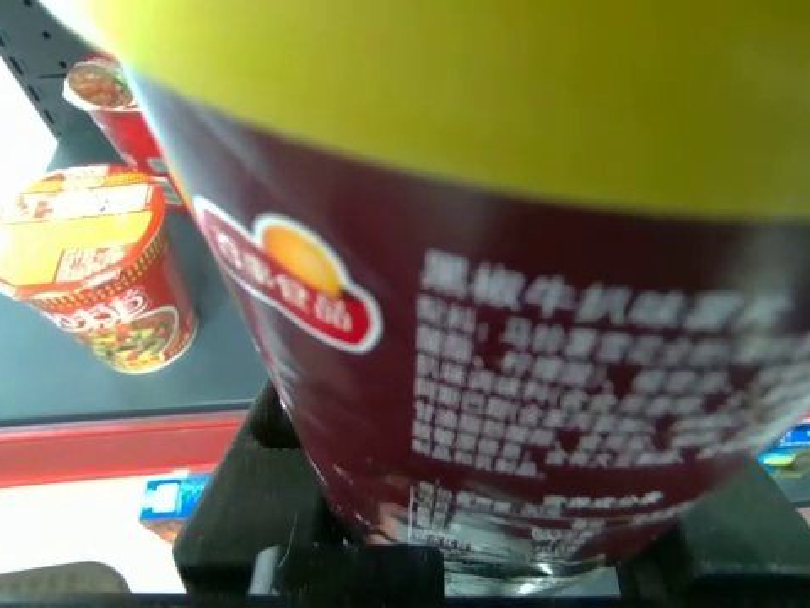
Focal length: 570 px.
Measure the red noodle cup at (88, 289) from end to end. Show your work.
Real span: about 10.8 cm
Edge pixels: (57, 171), (108, 364)
Span in the image = sqrt((108 - 57)^2 + (364 - 171)^2) = 200 px
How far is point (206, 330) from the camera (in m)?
0.36
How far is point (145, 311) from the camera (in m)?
0.30
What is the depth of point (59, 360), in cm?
34.6
